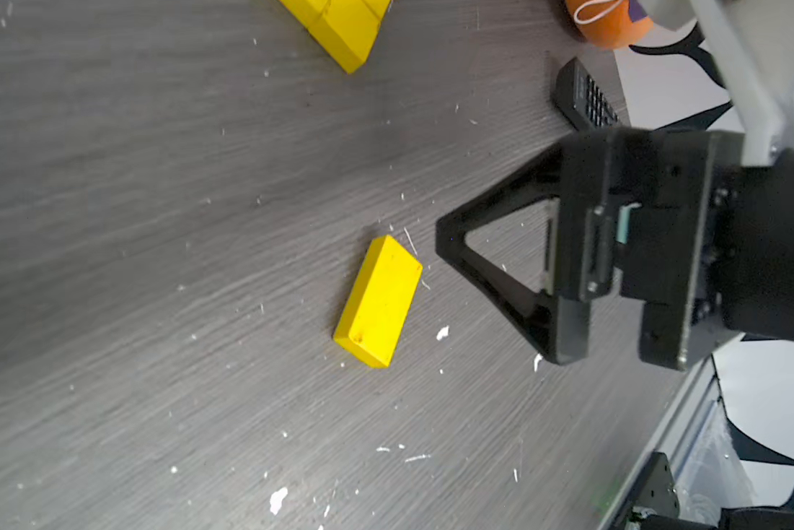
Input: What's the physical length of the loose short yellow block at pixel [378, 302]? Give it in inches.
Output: It comes to about 2.5 inches.
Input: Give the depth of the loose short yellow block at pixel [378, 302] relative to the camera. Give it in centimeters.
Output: Roughly 25.4 centimeters from the viewpoint.
